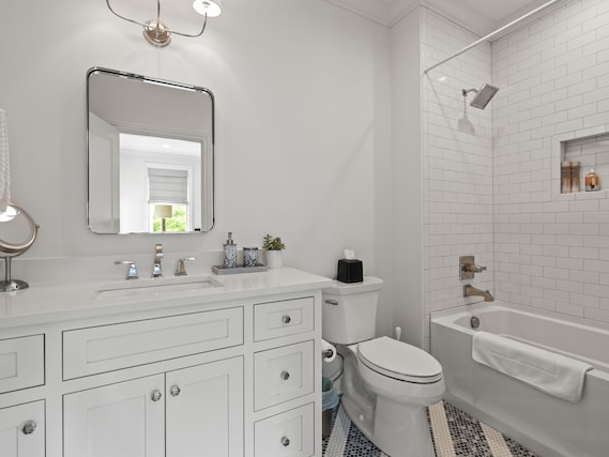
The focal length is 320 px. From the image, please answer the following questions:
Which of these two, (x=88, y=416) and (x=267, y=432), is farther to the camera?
(x=267, y=432)

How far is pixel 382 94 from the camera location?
2476mm

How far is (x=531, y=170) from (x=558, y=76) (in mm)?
678

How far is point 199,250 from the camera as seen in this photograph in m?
1.80

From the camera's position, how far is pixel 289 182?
2076 mm

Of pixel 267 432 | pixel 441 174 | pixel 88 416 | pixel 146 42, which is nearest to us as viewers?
pixel 88 416

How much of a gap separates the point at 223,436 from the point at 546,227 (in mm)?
2515

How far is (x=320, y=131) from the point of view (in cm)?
220

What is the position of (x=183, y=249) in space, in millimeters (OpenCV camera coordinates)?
(-658, 117, 1762)

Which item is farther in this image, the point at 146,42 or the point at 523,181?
the point at 523,181

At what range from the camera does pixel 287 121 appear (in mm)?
2072

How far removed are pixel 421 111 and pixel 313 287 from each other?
5.11 feet

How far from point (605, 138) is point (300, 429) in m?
2.61

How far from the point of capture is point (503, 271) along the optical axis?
103 inches

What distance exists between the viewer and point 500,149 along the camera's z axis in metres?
2.62

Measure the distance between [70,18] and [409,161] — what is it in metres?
2.10

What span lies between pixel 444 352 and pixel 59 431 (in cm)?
207

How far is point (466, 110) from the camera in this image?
2496mm

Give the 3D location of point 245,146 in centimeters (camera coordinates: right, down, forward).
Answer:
(-35, -50, 194)

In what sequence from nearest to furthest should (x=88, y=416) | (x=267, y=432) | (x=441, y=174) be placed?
1. (x=88, y=416)
2. (x=267, y=432)
3. (x=441, y=174)

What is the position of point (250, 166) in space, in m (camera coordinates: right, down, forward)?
(-0.32, -0.38, 1.95)

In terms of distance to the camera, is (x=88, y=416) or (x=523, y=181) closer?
(x=88, y=416)

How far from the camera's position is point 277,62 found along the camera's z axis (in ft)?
6.70
